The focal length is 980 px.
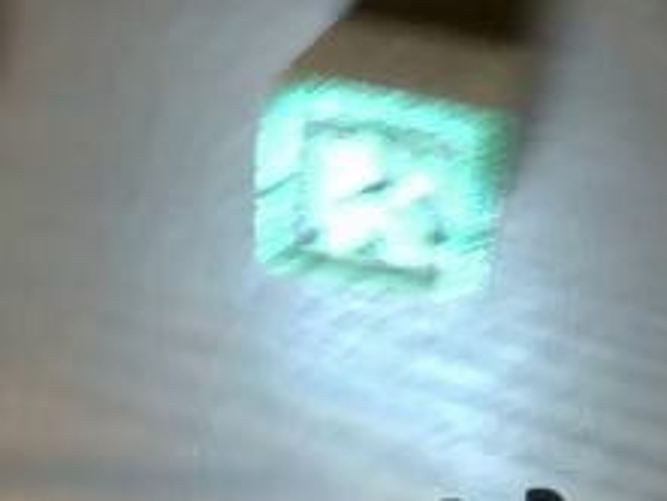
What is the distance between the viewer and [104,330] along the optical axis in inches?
7.57

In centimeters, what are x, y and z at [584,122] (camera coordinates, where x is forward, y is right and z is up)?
(14.7, 3.9, 2.0)

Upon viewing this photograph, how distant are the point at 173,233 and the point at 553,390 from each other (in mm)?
73

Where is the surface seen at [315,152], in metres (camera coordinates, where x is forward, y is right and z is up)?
(0.128, -0.002, 0.013)

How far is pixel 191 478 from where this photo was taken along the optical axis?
8.05 inches

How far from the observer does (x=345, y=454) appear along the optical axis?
19.1 centimetres

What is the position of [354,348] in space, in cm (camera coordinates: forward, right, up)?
(17.9, 0.4, -1.8)

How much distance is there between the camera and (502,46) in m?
0.145

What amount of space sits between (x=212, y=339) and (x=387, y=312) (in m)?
0.035

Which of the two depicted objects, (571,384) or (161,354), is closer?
(571,384)

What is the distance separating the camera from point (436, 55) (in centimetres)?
14.0

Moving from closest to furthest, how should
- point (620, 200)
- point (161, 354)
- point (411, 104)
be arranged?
1. point (411, 104)
2. point (620, 200)
3. point (161, 354)

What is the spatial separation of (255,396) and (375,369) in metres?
0.025

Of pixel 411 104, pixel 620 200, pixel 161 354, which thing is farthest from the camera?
pixel 161 354

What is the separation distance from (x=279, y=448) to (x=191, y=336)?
0.093 ft

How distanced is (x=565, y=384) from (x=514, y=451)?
0.72 inches

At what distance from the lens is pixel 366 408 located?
0.184 metres

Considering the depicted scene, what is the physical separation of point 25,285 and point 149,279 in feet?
0.083

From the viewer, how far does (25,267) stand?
19.0 cm

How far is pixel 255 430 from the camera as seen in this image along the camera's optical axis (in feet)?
0.637

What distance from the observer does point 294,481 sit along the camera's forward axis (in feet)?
0.649

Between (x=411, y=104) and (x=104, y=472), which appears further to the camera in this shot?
(x=104, y=472)
